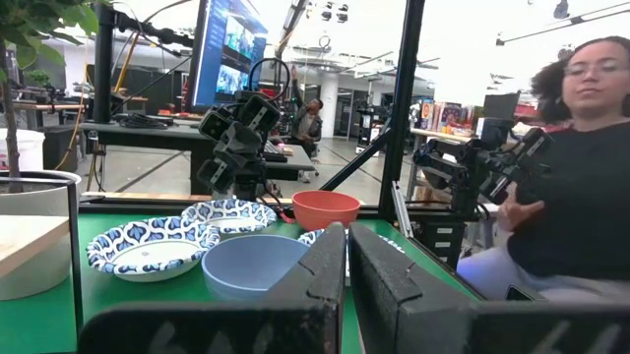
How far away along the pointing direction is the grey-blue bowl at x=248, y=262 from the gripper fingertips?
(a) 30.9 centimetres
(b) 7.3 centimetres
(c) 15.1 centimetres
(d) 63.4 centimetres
a
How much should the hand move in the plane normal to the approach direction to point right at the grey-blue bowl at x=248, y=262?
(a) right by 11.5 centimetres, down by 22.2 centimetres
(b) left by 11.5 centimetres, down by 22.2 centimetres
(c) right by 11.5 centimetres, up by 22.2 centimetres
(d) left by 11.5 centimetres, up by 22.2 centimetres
b
